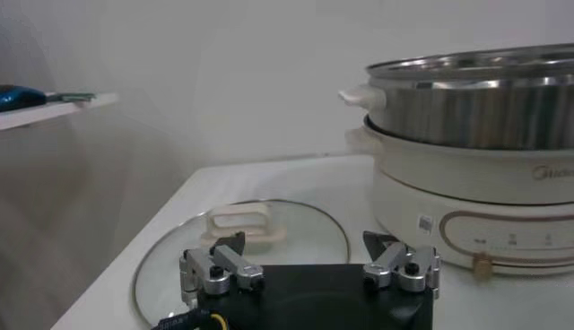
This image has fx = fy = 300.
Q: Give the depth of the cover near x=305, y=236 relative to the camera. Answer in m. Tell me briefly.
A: Its depth is about 0.428 meters.
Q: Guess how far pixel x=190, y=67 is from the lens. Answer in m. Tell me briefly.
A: I'd say 0.676 meters.
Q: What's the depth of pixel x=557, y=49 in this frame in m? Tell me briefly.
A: The depth is 0.404 meters.
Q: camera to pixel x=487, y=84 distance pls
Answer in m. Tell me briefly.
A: The camera is 0.248 meters from pixel x=487, y=84.
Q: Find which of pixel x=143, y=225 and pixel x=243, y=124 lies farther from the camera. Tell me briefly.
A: Pixel x=143, y=225, I'd say.
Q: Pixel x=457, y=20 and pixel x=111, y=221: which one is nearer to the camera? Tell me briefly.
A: Pixel x=457, y=20 is nearer the lens.
